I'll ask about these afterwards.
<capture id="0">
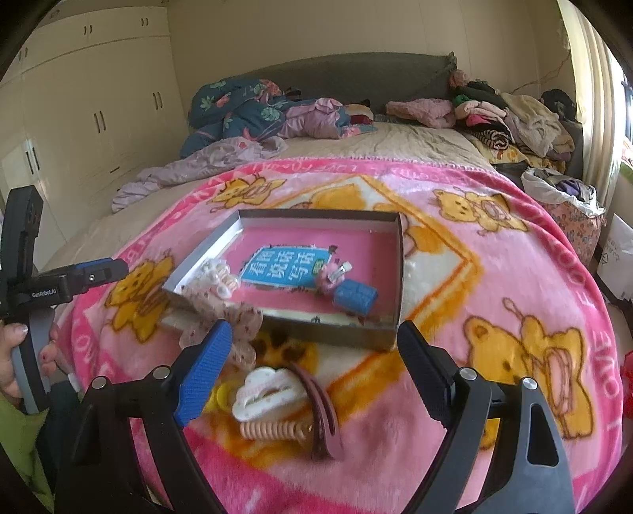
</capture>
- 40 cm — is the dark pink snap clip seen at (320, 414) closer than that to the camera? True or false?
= True.
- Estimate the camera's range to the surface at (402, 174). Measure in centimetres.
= 59.6
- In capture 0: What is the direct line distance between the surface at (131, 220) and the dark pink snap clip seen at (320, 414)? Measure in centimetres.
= 91.1
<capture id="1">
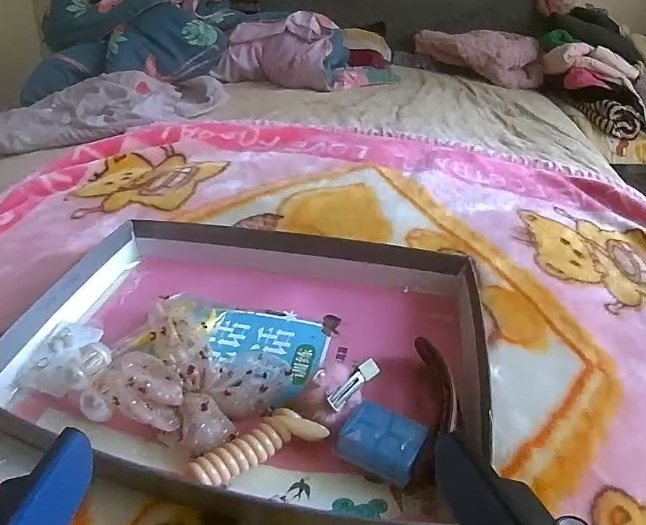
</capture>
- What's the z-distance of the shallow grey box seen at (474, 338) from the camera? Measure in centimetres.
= 27.7
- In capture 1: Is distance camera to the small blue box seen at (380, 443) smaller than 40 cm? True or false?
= True.
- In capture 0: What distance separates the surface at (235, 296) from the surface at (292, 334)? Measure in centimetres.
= 11.0
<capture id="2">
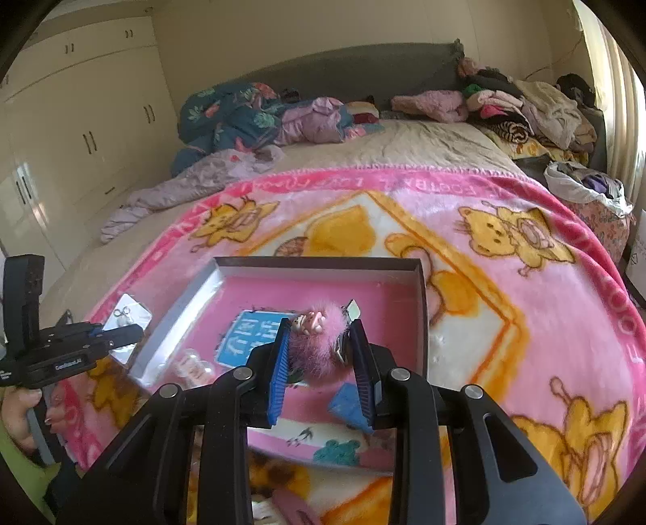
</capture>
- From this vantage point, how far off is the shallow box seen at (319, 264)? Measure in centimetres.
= 31.7
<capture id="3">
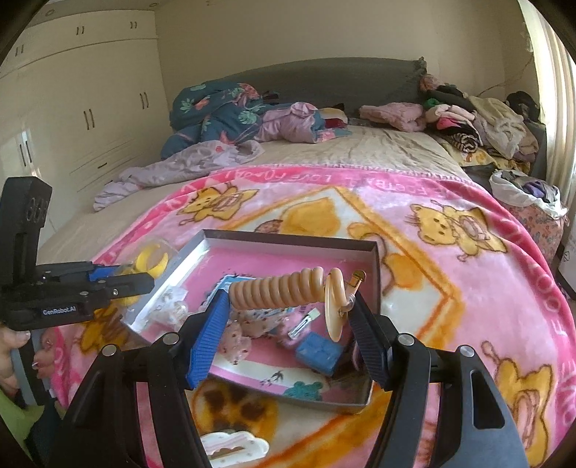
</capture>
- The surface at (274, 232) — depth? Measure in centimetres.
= 42.6
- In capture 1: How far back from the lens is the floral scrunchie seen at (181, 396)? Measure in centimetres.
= 22.2
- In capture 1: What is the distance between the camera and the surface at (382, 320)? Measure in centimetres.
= 32.7
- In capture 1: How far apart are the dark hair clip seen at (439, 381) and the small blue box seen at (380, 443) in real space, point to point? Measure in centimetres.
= 5.6
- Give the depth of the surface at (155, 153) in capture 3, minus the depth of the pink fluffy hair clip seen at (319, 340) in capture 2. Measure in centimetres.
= 220.3
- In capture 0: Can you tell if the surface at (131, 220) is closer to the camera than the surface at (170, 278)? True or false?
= False.
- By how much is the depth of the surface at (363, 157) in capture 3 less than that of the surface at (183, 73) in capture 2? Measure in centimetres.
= 96.1
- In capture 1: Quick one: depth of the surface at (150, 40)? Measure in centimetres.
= 112.5
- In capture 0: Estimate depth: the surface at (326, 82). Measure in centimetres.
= 162.6
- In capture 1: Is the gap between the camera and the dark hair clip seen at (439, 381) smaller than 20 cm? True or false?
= False.
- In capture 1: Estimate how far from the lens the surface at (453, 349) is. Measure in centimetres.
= 30.1
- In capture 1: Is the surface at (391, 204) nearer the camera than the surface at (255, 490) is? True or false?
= False.
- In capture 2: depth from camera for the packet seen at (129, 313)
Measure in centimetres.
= 18.9
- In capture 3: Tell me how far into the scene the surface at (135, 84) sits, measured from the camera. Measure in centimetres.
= 171.8
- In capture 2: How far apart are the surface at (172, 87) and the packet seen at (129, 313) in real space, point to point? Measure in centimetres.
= 307.4
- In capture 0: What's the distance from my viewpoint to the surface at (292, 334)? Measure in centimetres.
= 24.8
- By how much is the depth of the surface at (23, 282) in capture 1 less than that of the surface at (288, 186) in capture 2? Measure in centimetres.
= 26.4
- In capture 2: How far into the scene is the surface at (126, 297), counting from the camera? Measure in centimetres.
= 19.3
